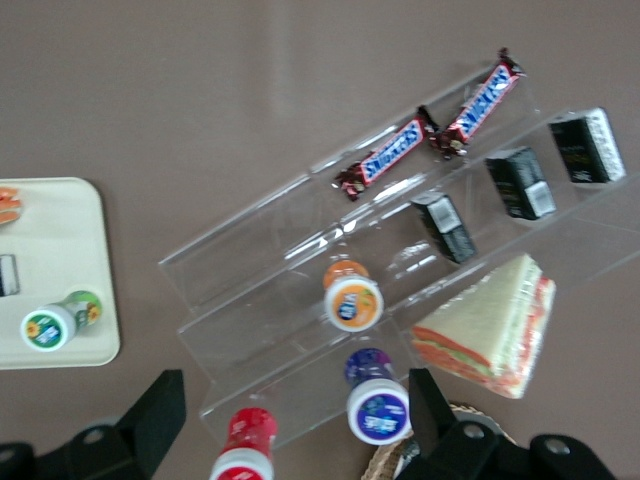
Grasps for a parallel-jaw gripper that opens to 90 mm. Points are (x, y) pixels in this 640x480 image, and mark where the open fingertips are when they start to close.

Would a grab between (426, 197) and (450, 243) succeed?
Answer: No

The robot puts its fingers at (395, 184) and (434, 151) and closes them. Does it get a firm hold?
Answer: No

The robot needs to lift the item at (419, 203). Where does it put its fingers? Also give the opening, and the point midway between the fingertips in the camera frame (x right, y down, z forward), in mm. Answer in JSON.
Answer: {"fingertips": [[420, 238], [461, 213]], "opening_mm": 51, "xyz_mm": [127, -16, 419]}

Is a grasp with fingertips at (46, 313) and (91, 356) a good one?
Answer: No

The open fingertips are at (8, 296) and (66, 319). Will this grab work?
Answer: No

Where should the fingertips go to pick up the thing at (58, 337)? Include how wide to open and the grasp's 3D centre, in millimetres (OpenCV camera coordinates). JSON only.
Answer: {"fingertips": [[43, 296], [78, 345]], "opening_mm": 75, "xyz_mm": [-337, 103, 488]}

